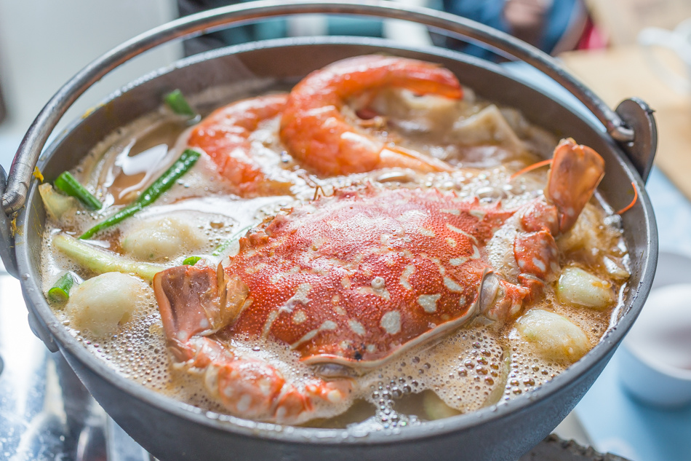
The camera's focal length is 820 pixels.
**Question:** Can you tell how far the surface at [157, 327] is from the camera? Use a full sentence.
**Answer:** The surface at [157, 327] is at a depth of 31.1 cm.

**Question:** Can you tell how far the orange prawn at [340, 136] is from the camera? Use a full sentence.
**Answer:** The orange prawn at [340, 136] is at a depth of 39.4 cm.

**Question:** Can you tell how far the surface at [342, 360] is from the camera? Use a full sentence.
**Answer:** The surface at [342, 360] is at a depth of 29.9 cm.

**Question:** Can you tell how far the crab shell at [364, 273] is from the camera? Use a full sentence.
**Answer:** The crab shell at [364, 273] is at a depth of 31.3 cm.

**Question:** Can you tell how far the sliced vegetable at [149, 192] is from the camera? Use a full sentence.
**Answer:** The sliced vegetable at [149, 192] is at a depth of 36.7 cm.

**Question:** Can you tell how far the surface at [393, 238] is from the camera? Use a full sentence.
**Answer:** The surface at [393, 238] is at a depth of 32.3 cm.

